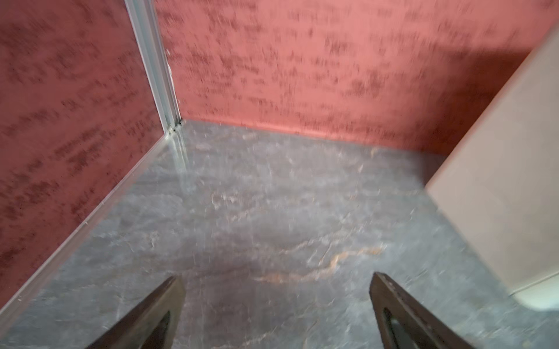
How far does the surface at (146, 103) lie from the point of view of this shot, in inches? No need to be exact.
16
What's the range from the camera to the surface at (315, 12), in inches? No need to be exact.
13
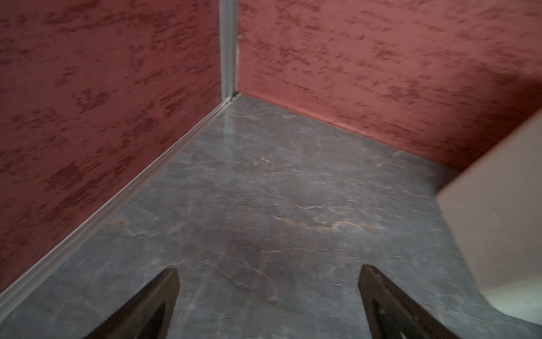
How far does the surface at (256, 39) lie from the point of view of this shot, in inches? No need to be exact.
19
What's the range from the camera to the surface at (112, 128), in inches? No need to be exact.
11
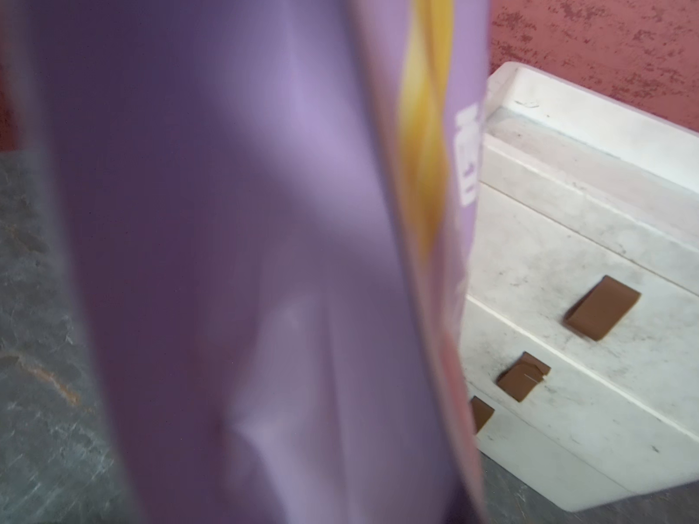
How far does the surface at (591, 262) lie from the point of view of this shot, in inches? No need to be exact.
7
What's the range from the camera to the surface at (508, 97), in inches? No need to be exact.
12
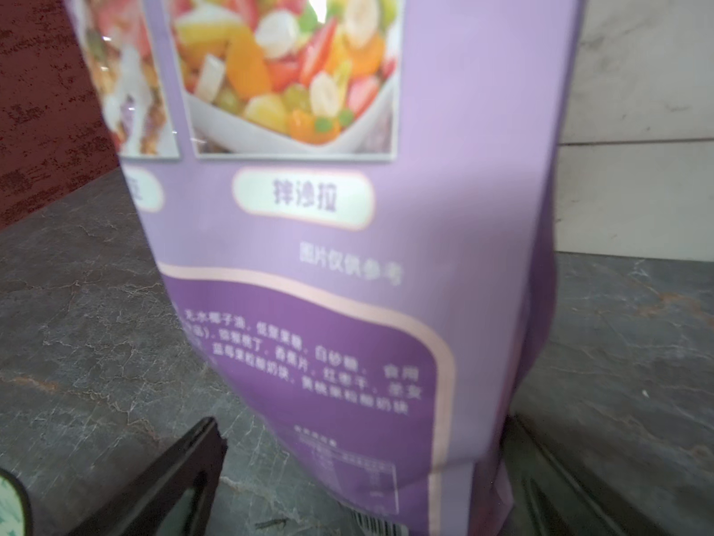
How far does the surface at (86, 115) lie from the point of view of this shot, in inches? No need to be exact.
22
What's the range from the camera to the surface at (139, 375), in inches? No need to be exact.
9
